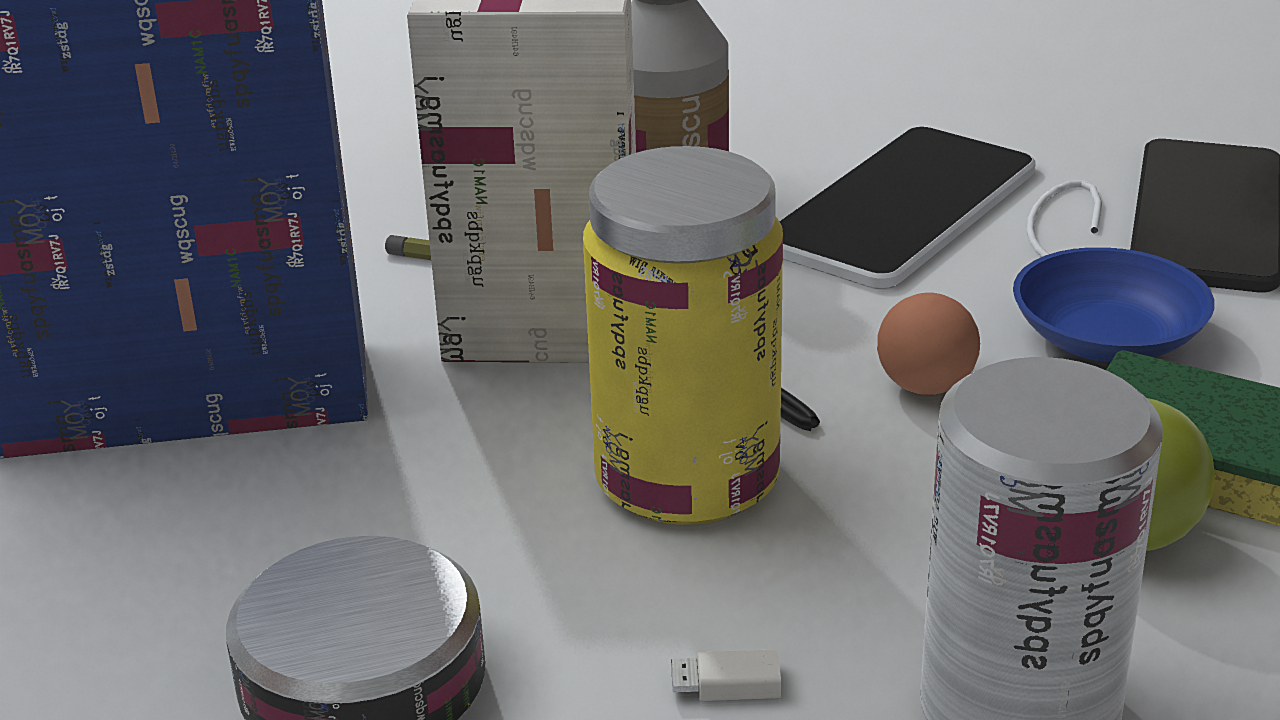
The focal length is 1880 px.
For the ball located at (928, 343) and the can located at (1037, 542), which is farther from the camera?

ball

Is the jar located at (684, 332) more distant from the camera than 100 cm?

no

Which has more distance from the camera: the box located at (517, 164) or pixel (1150, 14)?

pixel (1150, 14)

Depth check: is pixel (577, 162) in front of pixel (1183, 232) from the camera's point of view?

yes

Guess how far pixel (875, 192) is from the lens. In centimetres, please. Just the number.

93.7

What's the depth of pixel (648, 67) in this frame in centimetres? Just the number.

86.7

Which lies at the greater depth: pixel (161, 153) or pixel (1051, 687)?

pixel (161, 153)

